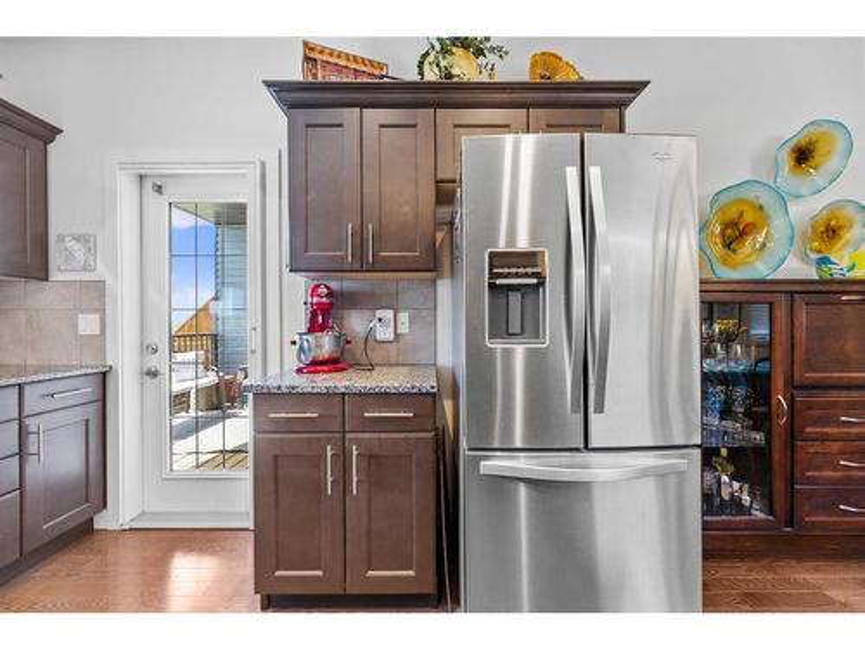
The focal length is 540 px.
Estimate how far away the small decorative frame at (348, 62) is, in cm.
251.2
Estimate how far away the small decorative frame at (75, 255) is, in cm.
294.9
